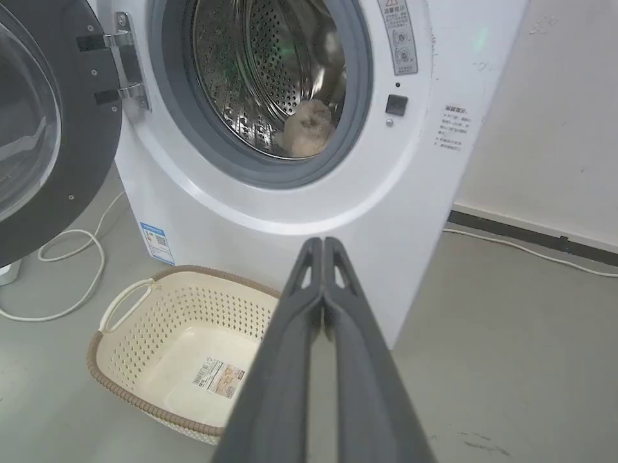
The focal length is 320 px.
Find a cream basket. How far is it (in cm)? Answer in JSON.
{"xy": [172, 354], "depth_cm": 61.6}
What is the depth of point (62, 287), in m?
0.73
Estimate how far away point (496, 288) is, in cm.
80.6
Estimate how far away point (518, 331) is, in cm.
70.7
